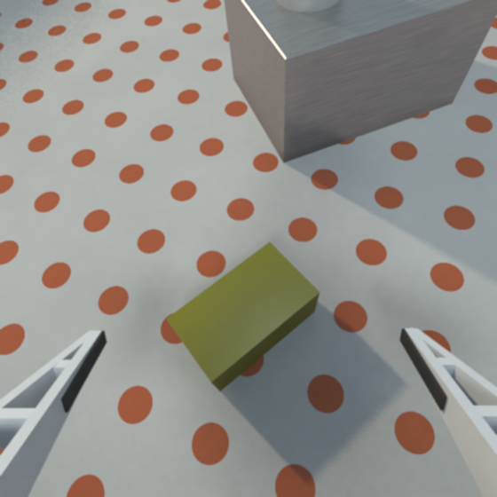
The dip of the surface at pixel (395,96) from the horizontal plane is 90 degrees.
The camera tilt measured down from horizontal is 61 degrees.
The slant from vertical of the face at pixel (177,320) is 90 degrees.
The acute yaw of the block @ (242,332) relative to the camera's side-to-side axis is 39 degrees.
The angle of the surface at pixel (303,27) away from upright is 90 degrees.
